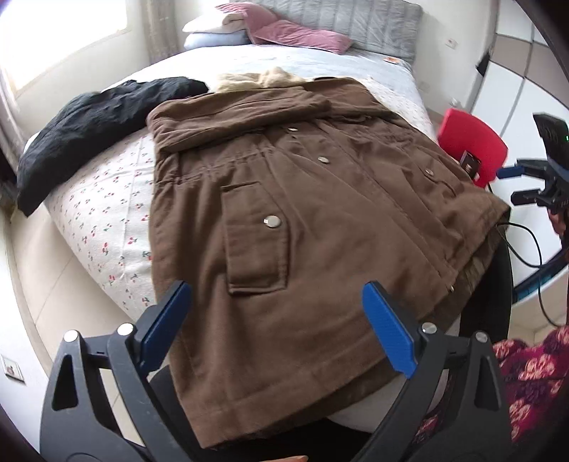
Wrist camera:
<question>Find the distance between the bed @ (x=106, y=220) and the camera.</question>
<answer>238 millimeters</answer>
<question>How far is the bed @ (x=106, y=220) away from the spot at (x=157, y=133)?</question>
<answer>187 millimeters</answer>
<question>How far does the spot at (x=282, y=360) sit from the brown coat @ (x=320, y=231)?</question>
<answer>131 millimeters</answer>
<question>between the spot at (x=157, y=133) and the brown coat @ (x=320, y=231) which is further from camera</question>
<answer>the spot at (x=157, y=133)</answer>
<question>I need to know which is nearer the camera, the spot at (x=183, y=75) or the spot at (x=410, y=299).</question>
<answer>the spot at (x=410, y=299)</answer>
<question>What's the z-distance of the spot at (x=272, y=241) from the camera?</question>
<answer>218 millimeters</answer>
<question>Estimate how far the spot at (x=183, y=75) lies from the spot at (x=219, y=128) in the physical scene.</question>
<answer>688 millimeters</answer>
